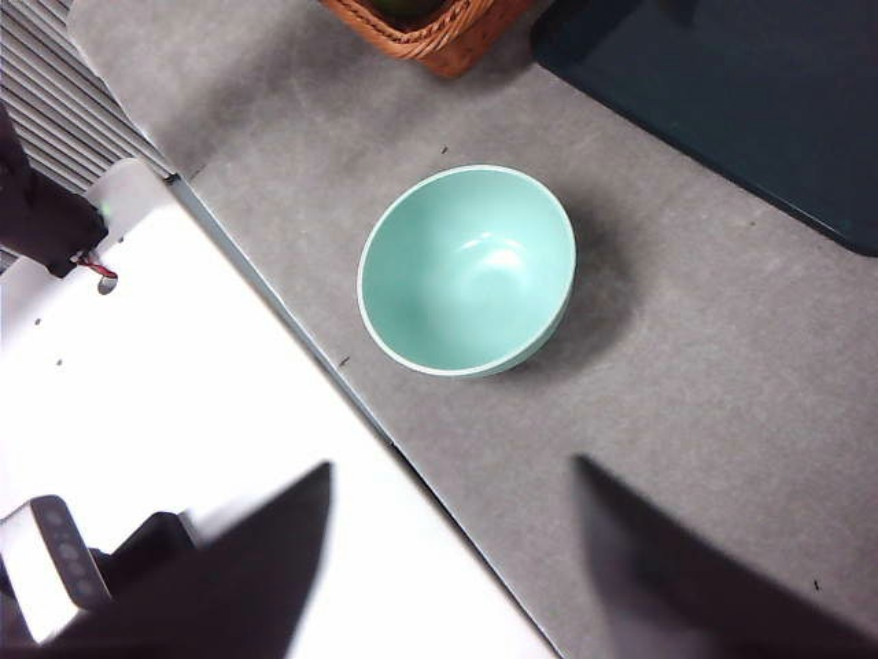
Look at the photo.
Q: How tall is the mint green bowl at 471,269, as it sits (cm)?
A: ~6 cm
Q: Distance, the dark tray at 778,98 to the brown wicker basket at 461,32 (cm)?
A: ~19 cm
